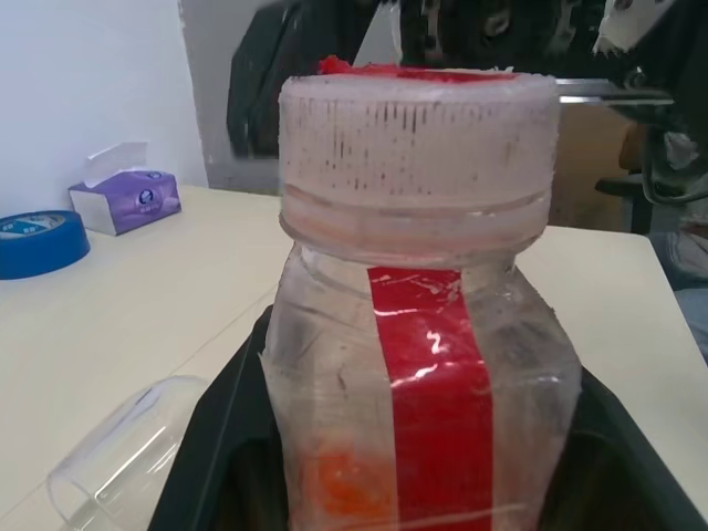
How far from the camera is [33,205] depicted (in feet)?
2.029

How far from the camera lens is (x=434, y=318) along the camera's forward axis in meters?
0.060

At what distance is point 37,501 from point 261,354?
27.2 cm

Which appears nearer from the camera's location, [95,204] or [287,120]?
[287,120]

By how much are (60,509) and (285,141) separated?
0.934 ft

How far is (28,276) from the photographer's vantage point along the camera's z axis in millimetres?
519

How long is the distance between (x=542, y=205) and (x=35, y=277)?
61.6 centimetres

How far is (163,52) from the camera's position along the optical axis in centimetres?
78.3

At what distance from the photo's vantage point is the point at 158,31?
2.515ft

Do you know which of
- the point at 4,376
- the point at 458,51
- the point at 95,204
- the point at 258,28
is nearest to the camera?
the point at 258,28

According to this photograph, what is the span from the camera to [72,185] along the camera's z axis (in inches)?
26.23

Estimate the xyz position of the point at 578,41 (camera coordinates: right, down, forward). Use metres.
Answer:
(0.061, -0.062, 0.119)

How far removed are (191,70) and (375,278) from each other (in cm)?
92.4

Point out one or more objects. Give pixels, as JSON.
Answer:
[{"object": "wine glass", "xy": [116, 458]}]

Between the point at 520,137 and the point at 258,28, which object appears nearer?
the point at 520,137

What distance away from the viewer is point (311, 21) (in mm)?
86

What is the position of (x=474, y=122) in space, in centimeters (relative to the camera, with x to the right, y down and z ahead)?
(1.5, -1.9, 5.6)

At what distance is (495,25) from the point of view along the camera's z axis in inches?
4.84
